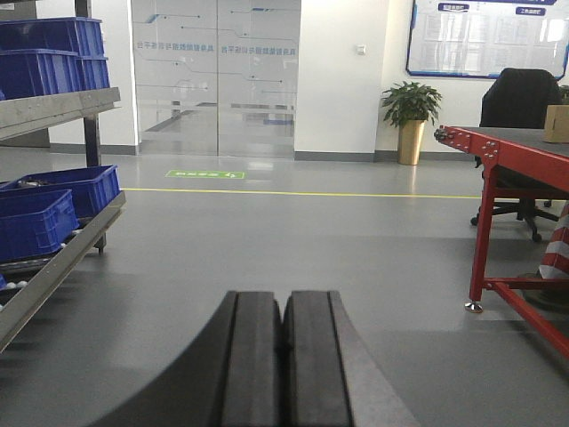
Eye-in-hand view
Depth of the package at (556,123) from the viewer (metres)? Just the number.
1.74
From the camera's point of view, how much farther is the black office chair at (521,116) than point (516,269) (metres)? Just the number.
0.73
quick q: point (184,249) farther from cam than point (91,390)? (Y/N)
Y
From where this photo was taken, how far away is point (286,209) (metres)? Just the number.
3.22
